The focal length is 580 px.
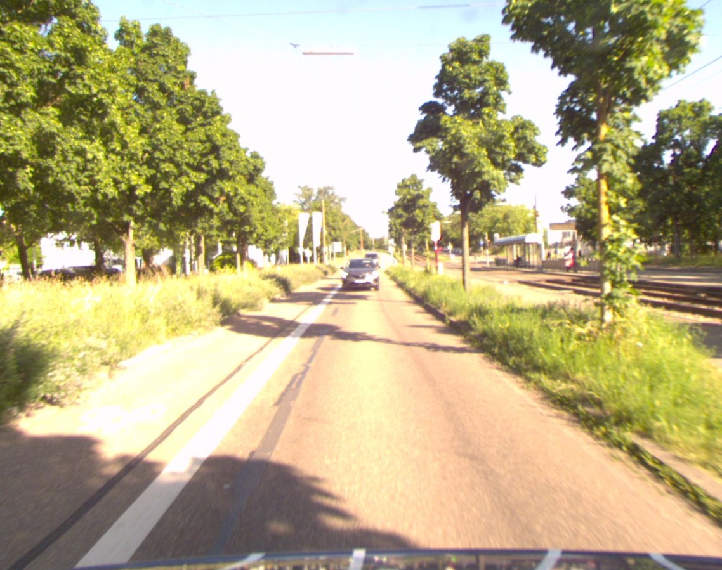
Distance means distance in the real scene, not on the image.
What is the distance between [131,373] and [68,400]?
2.53m

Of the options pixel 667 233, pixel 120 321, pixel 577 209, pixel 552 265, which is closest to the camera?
pixel 120 321

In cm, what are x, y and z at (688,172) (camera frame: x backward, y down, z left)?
(-4658, -918, -2656)

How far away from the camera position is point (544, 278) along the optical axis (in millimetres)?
33368

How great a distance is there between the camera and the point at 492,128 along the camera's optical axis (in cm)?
1514

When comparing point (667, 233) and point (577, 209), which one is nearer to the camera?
point (667, 233)

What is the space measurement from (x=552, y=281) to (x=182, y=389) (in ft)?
89.4

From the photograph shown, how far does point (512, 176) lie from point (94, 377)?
1477cm

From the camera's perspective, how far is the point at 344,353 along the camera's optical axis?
10.3m

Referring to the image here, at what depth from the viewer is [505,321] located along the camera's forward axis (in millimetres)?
11579

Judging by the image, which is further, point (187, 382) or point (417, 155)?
point (417, 155)

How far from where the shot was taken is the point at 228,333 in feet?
44.1

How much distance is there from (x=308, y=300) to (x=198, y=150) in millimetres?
9358

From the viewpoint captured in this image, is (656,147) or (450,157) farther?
(656,147)

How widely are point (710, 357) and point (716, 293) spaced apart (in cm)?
1397

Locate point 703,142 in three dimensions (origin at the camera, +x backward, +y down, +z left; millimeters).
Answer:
(-46185, -11517, -27547)

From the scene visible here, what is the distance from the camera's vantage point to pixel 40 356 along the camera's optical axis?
7294mm

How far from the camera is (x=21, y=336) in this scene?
7624mm

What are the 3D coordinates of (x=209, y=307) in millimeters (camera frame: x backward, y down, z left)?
(-13680, 508, 3605)

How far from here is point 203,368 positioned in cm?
925

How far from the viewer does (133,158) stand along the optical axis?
25.4 metres

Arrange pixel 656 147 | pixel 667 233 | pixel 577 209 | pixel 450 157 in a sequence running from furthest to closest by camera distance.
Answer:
pixel 577 209, pixel 667 233, pixel 656 147, pixel 450 157

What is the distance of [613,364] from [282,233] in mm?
58492
